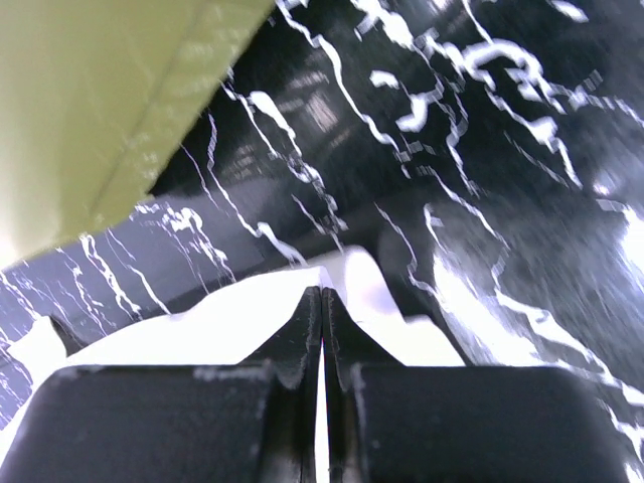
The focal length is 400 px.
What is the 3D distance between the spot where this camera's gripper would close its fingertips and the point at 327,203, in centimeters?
7.2

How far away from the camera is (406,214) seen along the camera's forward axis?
188 mm

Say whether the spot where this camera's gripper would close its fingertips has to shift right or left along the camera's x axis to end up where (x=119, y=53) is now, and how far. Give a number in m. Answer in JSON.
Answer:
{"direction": "left", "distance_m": 0.064}

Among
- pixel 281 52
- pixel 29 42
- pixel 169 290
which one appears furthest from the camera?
pixel 169 290

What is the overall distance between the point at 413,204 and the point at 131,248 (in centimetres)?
23.6

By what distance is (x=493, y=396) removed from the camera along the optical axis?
0.033 meters

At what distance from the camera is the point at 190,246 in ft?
0.906

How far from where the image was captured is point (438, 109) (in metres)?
0.164

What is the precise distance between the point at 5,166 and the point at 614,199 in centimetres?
22.1

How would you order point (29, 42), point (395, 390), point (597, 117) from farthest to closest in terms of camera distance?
point (597, 117), point (29, 42), point (395, 390)

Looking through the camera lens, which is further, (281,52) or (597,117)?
(281,52)

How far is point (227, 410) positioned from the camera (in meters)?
0.032

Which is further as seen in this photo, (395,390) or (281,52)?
(281,52)

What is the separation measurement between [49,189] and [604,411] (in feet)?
0.855

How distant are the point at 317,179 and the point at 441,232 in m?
0.068

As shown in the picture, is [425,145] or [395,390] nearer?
[395,390]

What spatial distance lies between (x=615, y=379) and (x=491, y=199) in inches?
3.74

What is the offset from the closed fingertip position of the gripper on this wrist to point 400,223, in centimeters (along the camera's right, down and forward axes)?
(3.8, -3.0, 4.2)

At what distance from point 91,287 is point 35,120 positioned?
0.286 metres

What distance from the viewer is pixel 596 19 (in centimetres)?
12.9

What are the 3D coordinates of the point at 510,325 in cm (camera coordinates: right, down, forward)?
(8.6, 3.7, 18.3)

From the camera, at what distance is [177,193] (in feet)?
0.861

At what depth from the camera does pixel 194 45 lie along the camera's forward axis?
142 millimetres

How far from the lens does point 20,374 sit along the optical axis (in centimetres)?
57.7

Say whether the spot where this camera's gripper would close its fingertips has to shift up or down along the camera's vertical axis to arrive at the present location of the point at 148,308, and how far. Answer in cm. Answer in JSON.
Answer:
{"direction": "down", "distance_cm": 3.4}

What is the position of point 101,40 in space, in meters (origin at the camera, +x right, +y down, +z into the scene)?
(-0.067, -0.061, 0.116)

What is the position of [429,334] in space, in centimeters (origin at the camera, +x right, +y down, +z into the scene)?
(5.4, 4.6, 20.6)
